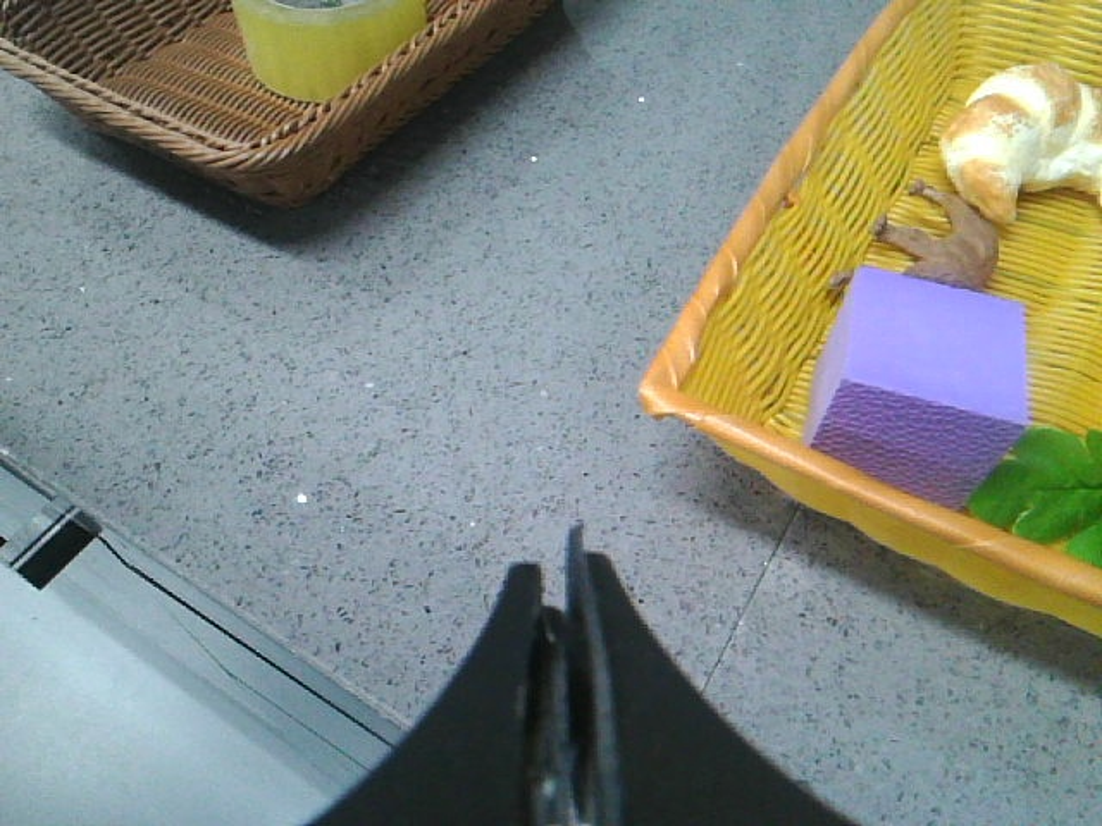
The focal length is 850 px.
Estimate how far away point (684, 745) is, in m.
0.070
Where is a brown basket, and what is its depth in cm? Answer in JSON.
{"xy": [155, 73], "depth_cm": 53.0}
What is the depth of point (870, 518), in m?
0.279
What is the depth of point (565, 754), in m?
0.101
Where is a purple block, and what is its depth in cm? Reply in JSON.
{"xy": [920, 396], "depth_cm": 28.2}
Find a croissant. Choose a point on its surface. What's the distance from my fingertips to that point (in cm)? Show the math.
Where the fingertips would meet: at (567, 625), depth: about 11.7 cm
Croissant: at (1027, 133), depth: about 40.4 cm
Forward = object depth - fingertip depth = 40.4 - 11.7 = 28.7 cm
Right of the fingertips: about 22.4 cm
Down from the fingertips: about -15.5 cm
Total distance = sqrt(forward^2 + right^2 + down^2) = sqrt(28.7^2 + 22.4^2 + (-15.5)^2) = 39.6 cm
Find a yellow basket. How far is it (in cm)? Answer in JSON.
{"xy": [732, 369], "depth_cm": 32.7}
